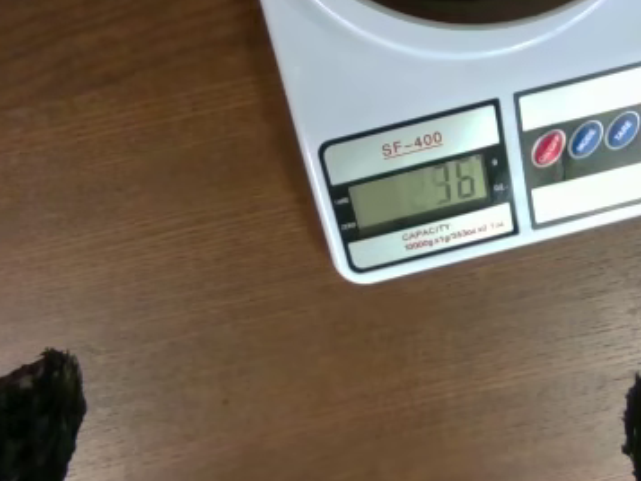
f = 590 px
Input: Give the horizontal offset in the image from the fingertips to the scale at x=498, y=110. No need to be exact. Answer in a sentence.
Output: The side-to-side move that centers the gripper on the scale at x=498, y=110 is 5 centimetres to the right.
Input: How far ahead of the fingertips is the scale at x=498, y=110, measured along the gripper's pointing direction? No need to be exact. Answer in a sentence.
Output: Looking down the gripper's axis, the fingertips are behind the scale at x=498, y=110 by 13 centimetres.
